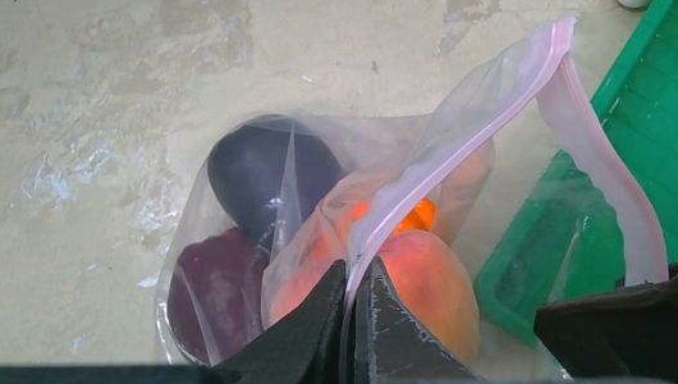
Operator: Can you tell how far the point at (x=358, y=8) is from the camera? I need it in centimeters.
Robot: 44.1 centimeters.
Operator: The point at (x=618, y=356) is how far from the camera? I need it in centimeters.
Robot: 16.1 centimeters.
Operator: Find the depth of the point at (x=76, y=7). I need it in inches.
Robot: 18.2 inches.
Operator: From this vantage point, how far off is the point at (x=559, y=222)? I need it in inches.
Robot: 14.8 inches.
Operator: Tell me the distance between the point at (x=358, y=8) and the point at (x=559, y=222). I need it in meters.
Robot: 0.229 meters.
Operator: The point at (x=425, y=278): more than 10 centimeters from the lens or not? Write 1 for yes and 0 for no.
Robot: 1
